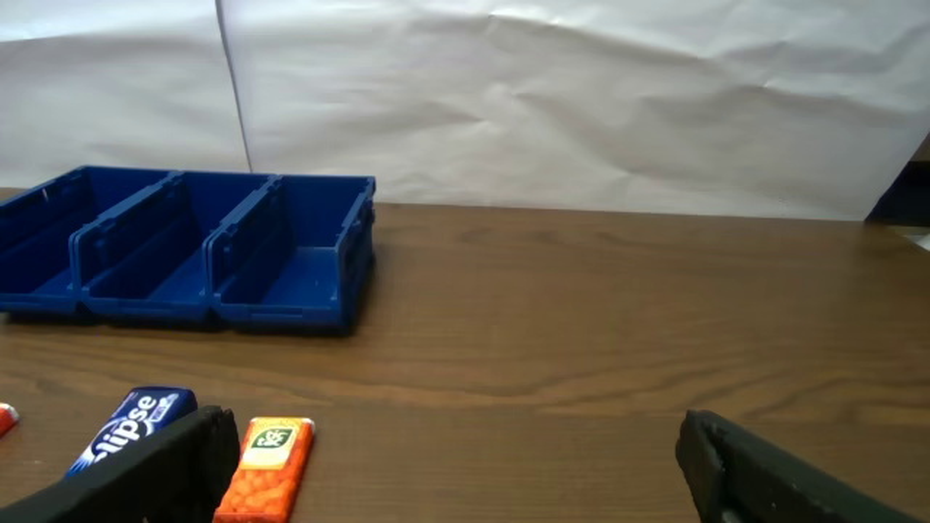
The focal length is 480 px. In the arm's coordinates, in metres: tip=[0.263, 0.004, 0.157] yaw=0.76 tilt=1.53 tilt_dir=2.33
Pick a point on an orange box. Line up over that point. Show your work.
Orange box: pixel (259, 496)
Going straight down, the gripper lands: below the image
Gap right in the image ≈ -0.103 m
Gap up in the image ≈ 0.077 m
Image right, in the arm's axes = (cos(yaw), sin(yaw)) = (cos(0.76), sin(0.76)) = (0.725, 0.689)
Image up, in the arm's axes = (-sin(yaw), cos(yaw)) = (-0.689, 0.725)
Move = gap right × image right + gap up × image up = -0.103 × (0.725, 0.689) + 0.077 × (-0.689, 0.725) = (-0.128, -0.015) m
Goal = tip + move = (0.263, 0.004) + (-0.128, -0.015) = (0.135, -0.011) m
Length of the move = √((-0.128)² + (-0.015)²) = 0.129 m
Lined up already (within 0.02 m)? 0.129 ≥ 0.02, so no
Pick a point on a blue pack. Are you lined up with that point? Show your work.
Blue pack: pixel (153, 406)
Going straight down, the gripper lands: below the image
Gap right in the image ≈ -0.184 m
Gap up in the image ≈ 0.125 m
Image right, in the arm's axes = (cos(yaw), sin(yaw)) = (cos(0.76), sin(0.76)) = (0.725, 0.689)
Image up, in the arm's axes = (-sin(yaw), cos(yaw)) = (-0.689, 0.725)
Move = gap right × image right + gap up × image up = -0.184 × (0.725, 0.689) + 0.125 × (-0.689, 0.725) = (-0.220, -0.036) m
Goal = tip + move = (0.263, 0.004) + (-0.220, -0.036) = (0.043, -0.032) m
Length of the move = √((-0.220)² + (-0.036)²) = 0.223 m
Lined up (within 0.02 m)? 0.223 ≥ 0.02, so no
